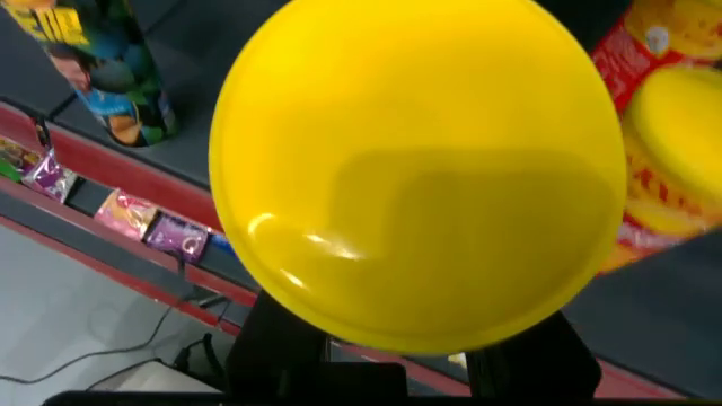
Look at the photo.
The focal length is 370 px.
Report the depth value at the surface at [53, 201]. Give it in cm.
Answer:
It's about 77 centimetres away.
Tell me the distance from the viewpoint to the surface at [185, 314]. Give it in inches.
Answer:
43 inches.
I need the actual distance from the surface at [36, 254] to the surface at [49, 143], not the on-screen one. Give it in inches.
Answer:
About 45 inches.
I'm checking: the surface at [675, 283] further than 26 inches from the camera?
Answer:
no
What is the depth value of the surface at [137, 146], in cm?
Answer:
Close to 34 centimetres.
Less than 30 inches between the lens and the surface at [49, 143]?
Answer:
yes
